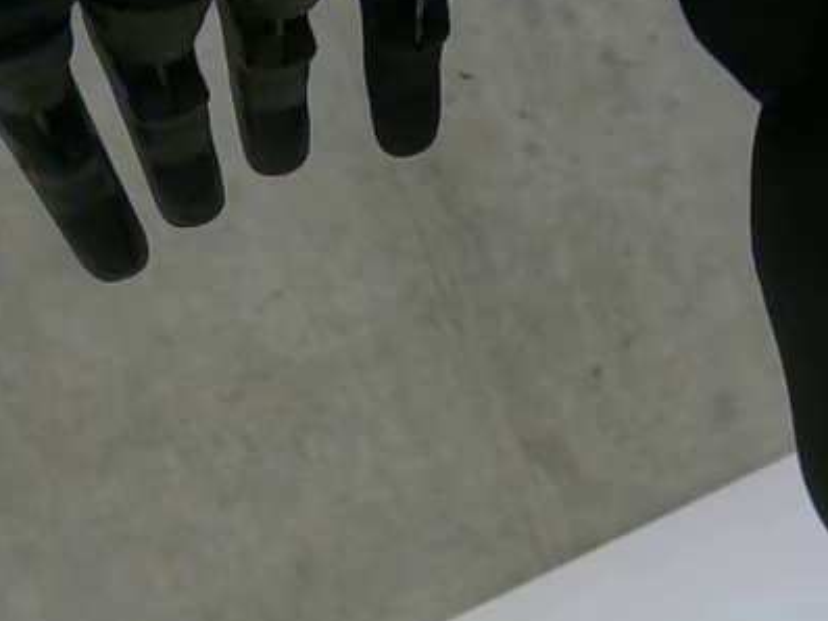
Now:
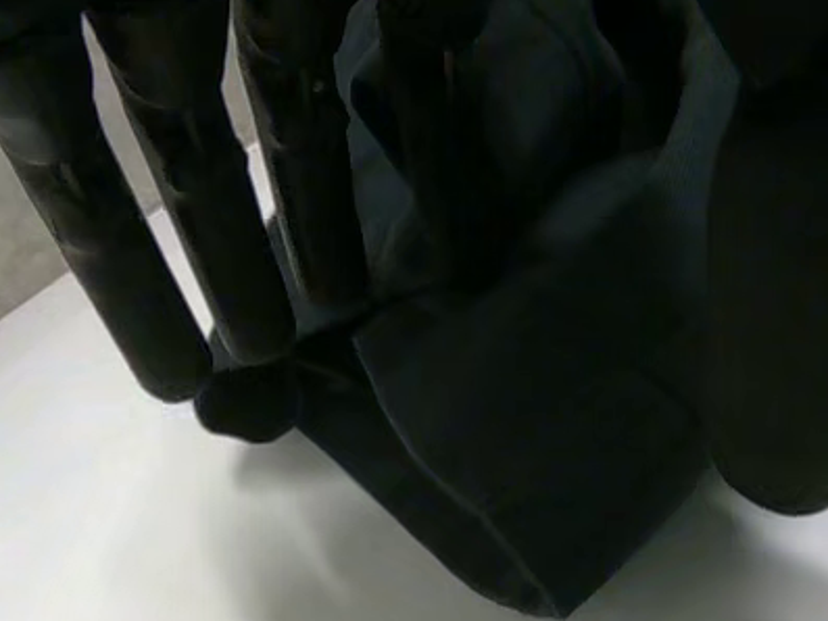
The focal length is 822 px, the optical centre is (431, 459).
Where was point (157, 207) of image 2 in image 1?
out of view
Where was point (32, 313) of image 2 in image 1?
out of view
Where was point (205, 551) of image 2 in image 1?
out of view
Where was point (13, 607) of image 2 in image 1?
out of view
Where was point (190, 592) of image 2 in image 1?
out of view
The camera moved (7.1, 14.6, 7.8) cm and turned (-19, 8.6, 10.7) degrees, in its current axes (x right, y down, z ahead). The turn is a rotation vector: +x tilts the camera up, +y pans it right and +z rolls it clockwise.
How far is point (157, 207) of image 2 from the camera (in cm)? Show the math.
Same point in image 1: out of view, so can't triangulate
Depth by eye ≈ 64.4 cm
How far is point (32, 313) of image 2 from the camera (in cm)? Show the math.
Same point in image 1: out of view, so can't triangulate
Depth by eye ≈ 58.4 cm
